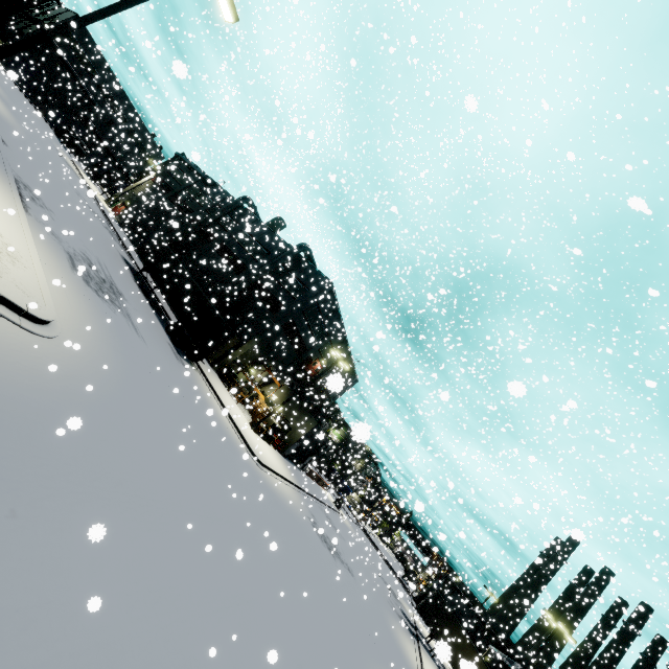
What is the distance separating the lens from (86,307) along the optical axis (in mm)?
13344

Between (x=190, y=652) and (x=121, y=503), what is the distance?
309 centimetres

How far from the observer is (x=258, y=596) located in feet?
32.1

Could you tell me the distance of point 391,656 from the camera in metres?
19.2

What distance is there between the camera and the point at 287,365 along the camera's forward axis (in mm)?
40156

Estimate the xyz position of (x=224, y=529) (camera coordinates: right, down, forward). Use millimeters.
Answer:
(-3552, 6279, 10773)

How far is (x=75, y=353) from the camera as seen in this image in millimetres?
9891

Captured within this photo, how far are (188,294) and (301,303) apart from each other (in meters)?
11.2

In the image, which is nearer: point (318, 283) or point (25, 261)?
point (25, 261)

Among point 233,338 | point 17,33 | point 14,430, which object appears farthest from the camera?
point 17,33

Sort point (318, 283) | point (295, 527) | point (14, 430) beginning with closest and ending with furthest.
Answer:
point (14, 430)
point (295, 527)
point (318, 283)

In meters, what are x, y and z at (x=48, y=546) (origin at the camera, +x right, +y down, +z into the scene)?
(-4.24, 3.14, 4.96)

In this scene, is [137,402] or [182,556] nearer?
[182,556]

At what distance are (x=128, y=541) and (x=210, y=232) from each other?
43.3m

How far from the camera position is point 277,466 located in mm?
27203

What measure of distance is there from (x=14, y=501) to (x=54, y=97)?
85029mm

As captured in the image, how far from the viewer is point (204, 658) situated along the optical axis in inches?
245

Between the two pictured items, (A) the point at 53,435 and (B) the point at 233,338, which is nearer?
(A) the point at 53,435

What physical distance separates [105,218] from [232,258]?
15.8 m

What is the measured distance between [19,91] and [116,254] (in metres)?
51.8

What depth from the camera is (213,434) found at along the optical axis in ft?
57.7

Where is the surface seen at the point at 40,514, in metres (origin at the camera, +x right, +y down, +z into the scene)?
(-4.56, 2.79, 5.18)

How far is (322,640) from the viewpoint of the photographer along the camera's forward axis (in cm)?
1181
